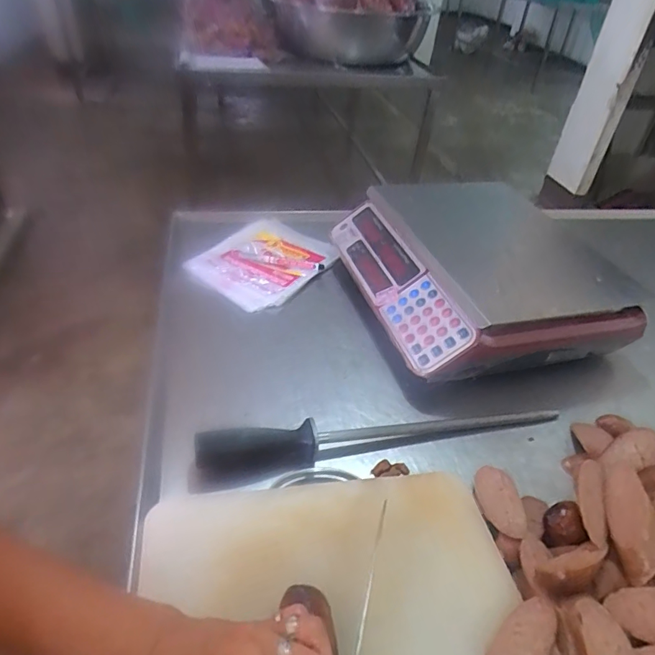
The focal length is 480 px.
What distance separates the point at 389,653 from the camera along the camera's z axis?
348mm

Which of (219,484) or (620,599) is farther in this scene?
(219,484)

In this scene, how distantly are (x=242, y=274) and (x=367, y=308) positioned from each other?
0.197 meters

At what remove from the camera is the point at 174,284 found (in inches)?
28.83

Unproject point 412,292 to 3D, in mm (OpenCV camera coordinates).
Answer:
(113, -47, 648)

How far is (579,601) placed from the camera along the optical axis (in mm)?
367

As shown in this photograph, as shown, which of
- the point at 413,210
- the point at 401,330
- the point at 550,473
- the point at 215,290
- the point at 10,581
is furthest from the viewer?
the point at 413,210

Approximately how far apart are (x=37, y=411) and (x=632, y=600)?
5.131ft

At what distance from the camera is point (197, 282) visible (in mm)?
740

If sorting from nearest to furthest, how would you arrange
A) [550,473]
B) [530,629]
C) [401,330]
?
[530,629] → [550,473] → [401,330]

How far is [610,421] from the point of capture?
0.567 m

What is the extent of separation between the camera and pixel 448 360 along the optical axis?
56.5 centimetres

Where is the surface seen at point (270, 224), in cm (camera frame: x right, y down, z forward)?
(-10.5, -19.0, 88.6)

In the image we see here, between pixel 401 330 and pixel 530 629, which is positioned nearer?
pixel 530 629

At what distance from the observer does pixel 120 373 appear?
195.3 centimetres

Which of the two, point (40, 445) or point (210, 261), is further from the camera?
point (40, 445)

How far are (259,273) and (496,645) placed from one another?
0.547m

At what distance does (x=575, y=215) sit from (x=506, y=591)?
901 mm

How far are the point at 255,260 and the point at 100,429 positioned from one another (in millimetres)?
999

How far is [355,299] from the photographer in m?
0.728

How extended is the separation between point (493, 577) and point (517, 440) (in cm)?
18.9

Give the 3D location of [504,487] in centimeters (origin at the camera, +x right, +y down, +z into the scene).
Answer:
(16.8, 15.2, 46.5)

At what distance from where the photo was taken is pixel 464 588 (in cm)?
39.2
